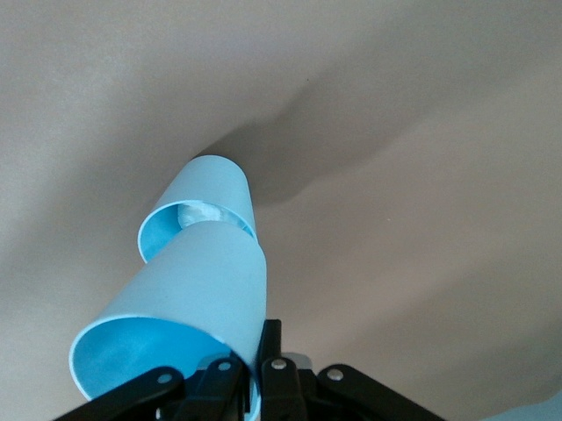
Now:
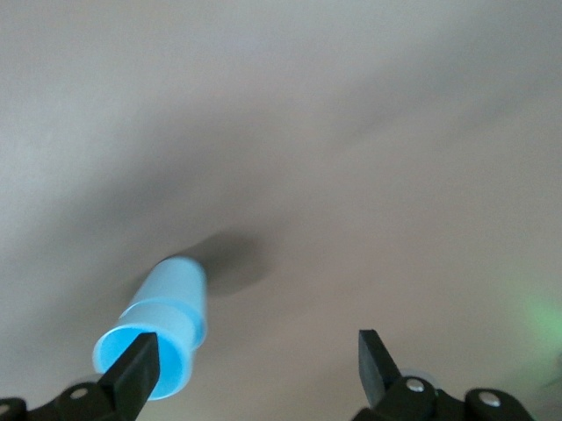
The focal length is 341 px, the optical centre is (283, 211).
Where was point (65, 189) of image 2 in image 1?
[27, 61]
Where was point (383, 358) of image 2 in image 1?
on the gripper
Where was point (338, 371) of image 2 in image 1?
[442, 284]
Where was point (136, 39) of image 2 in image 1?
out of view
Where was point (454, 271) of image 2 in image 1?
out of view
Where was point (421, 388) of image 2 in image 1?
on the gripper
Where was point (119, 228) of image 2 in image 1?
[122, 116]
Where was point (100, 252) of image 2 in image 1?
[106, 157]
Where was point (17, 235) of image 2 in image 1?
out of view
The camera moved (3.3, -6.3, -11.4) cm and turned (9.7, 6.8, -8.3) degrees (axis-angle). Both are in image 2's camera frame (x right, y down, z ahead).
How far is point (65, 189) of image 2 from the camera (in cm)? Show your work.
In image 1: (27, 61)
Lens distortion: small
Corrected for the turn = (27, 61) rotated by (-9.7, -6.8, 8.3) degrees = (1, 77)
Shift in y = 77 - 189 = -112 px
Pixels from centre = 77 - 211 = -134 px
Depth = (focal length × move down - pixels from centre × move ahead) / shift = (341 × (-6.3) - (-134) × (-11.4)) / (-112) = (-2148.3 - 1527.6) / (-112) = -3675.9 / (-112) = 32.8 cm
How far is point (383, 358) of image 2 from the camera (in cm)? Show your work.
In image 1: it moves with the camera, so can't triangulate
Depth ≈ 12.2 cm
